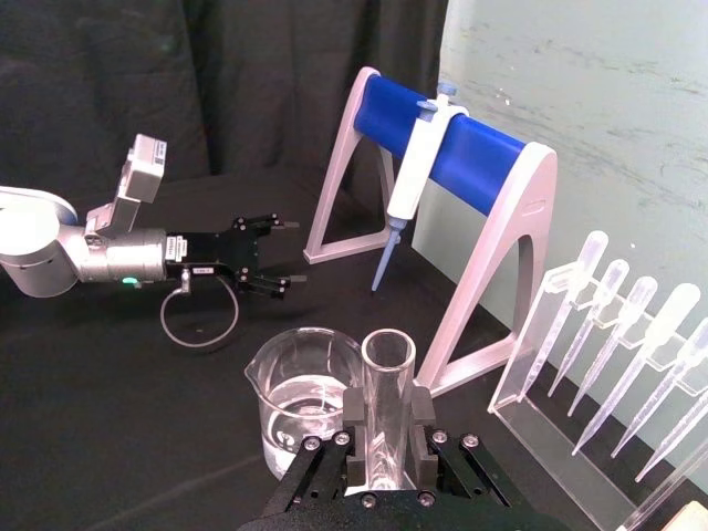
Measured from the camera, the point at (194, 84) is 756 millimeters away.
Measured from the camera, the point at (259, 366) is 357 millimeters away.
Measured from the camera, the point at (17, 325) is 513 millimeters away.
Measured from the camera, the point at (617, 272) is 321 millimeters away.
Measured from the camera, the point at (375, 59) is 857 millimeters away.
